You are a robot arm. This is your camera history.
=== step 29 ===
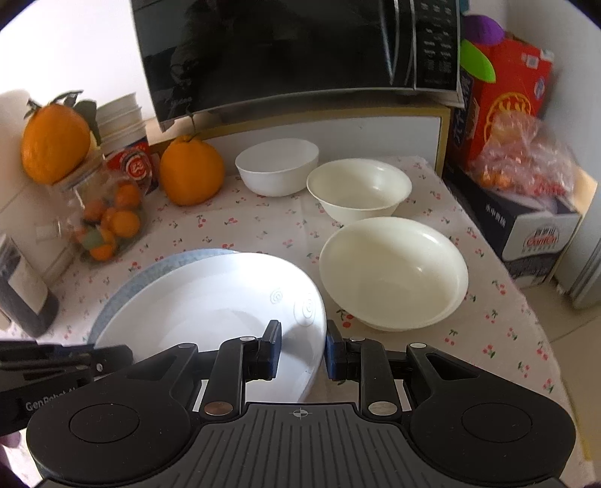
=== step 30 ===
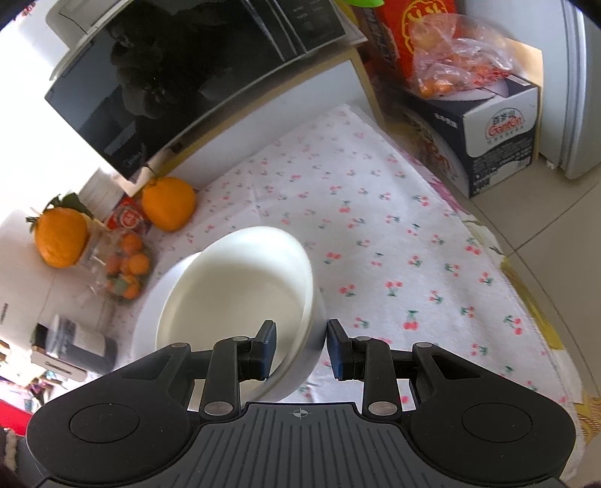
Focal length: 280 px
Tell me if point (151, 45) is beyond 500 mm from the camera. nope
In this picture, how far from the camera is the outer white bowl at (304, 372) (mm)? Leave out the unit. 117
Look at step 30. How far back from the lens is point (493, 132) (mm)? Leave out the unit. 435
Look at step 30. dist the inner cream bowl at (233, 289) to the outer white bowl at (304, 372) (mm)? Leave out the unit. 77
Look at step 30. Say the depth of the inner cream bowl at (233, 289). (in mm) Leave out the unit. 172
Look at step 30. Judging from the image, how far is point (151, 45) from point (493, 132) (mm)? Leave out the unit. 634
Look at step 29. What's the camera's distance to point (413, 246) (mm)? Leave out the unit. 232
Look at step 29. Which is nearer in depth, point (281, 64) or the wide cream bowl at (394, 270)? wide cream bowl at (394, 270)
